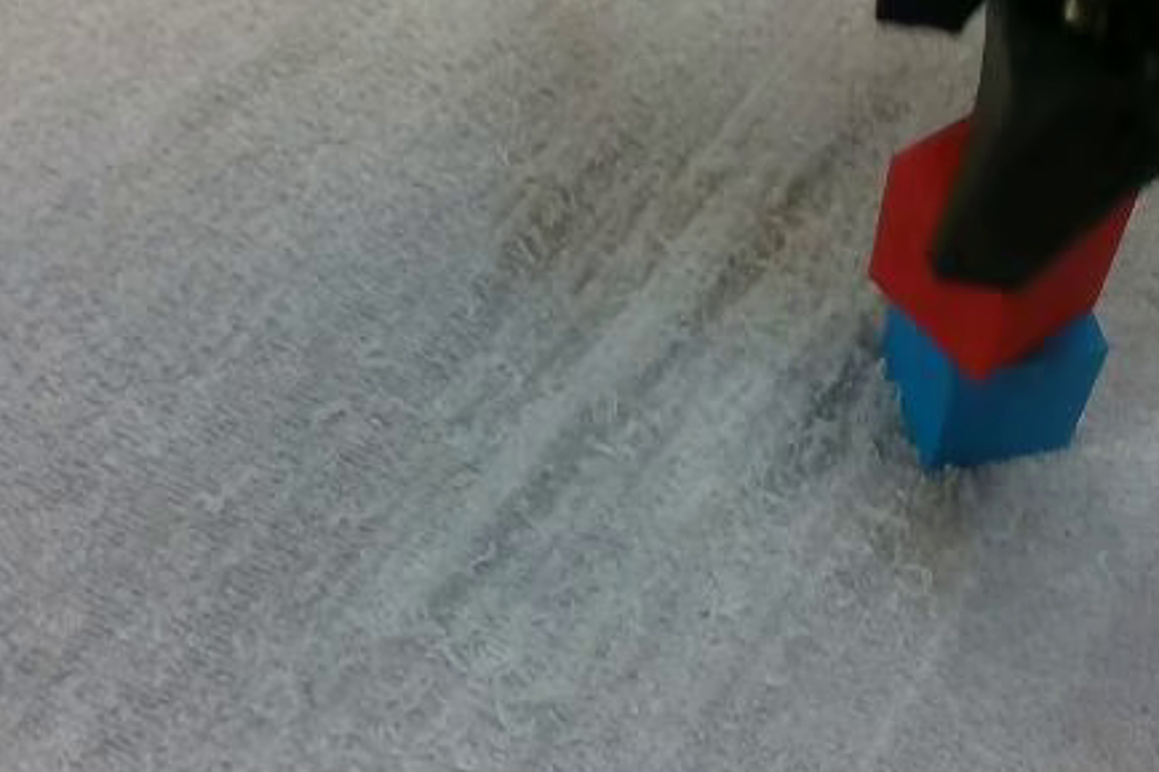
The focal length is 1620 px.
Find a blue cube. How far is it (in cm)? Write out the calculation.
Pixel: (1021, 410)
Edge pixels: (899, 388), (1088, 395)
Span in the image = sqrt((1088 - 899)^2 + (395 - 388)^2) = 189 px
True span: about 4.6 cm
Depth = focal length * true span / span in the image = 1620 * 4.6 / 189 = 39.4 cm
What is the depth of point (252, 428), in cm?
39.0
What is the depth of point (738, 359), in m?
0.413
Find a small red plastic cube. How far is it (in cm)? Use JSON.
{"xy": [986, 329], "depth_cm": 35.4}
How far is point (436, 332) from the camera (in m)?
0.410
